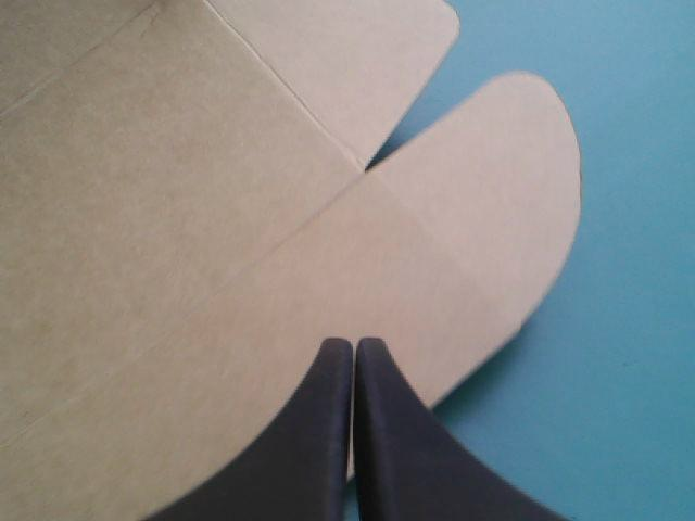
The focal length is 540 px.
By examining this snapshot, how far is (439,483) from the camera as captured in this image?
0.220 feet

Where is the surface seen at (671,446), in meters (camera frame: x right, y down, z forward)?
(0.129, 0.084, 0.214)

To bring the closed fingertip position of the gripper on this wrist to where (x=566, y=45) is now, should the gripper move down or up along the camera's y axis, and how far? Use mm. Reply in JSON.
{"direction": "up", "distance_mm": 153}

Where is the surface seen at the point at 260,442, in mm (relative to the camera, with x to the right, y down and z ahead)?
(-12, 30, 78)

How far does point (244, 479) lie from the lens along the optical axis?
0.221 ft

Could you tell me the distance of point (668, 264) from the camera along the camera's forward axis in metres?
0.253

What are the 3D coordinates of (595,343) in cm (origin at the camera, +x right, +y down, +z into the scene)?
(10.8, 4.7, 23.5)

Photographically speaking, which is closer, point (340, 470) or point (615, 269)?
point (340, 470)

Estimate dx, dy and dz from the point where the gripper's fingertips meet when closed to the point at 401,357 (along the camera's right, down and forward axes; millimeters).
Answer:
(22, 19, 102)

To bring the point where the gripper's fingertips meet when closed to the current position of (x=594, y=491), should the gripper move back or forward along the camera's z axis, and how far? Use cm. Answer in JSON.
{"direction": "forward", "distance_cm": 8.3}

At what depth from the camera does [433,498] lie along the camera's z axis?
63 mm

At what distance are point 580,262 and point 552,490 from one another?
0.103m

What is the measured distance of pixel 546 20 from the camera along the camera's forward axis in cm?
36.0

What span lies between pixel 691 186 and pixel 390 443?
0.268m

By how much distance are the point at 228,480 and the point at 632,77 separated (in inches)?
13.42

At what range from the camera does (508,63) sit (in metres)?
0.343

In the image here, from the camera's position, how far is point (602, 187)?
0.280 metres

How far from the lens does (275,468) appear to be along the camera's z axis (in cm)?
7.0

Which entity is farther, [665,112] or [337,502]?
[665,112]

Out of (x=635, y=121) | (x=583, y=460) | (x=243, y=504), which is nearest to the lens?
(x=243, y=504)

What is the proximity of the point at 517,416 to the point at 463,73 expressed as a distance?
214 millimetres

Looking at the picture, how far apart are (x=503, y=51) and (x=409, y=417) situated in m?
0.316

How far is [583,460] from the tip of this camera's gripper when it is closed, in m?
0.139

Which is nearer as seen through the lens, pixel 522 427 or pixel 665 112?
pixel 522 427

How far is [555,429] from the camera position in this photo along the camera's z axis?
21.7 cm

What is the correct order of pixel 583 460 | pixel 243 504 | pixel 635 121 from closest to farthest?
pixel 243 504, pixel 583 460, pixel 635 121
